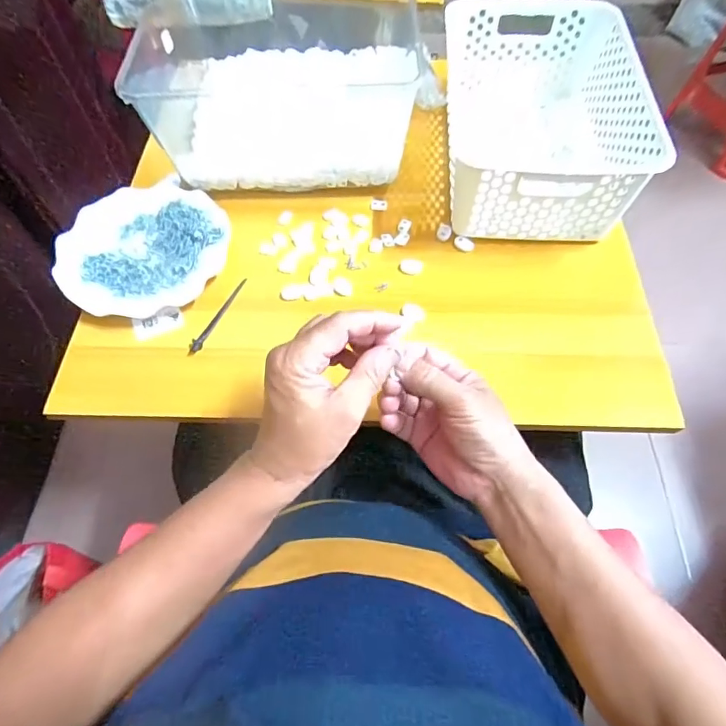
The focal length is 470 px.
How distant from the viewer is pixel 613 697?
0.972 ft

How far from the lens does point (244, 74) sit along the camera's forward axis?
0.658 meters

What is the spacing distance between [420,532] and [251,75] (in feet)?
2.068

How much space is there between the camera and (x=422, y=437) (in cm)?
38.0

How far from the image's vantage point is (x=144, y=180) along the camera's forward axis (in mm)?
613

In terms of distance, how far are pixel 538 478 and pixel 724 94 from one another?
1572mm

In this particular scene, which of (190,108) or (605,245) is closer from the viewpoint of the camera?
(605,245)

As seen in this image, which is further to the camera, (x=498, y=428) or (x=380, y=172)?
(x=380, y=172)

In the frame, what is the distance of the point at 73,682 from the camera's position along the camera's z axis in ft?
0.909

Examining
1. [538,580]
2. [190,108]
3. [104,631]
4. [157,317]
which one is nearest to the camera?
[104,631]

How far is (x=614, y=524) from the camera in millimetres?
1000

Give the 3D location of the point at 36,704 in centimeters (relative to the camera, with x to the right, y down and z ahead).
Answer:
(-18.5, 19.4, 26.7)

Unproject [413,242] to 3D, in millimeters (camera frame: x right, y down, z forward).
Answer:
(58, -138, 546)

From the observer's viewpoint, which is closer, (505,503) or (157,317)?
(505,503)

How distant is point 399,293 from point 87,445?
2.678 feet

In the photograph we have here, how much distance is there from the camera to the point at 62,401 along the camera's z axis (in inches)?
17.88

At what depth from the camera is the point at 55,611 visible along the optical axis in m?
0.285

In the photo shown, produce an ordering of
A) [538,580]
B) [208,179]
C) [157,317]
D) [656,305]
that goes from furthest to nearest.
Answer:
1. [656,305]
2. [208,179]
3. [157,317]
4. [538,580]

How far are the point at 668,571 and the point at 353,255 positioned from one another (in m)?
0.838

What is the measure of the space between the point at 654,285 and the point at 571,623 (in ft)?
5.651

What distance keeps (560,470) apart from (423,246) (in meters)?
0.294

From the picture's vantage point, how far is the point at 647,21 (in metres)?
1.773

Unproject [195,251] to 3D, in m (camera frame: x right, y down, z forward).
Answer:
(-0.187, -0.124, 0.530)
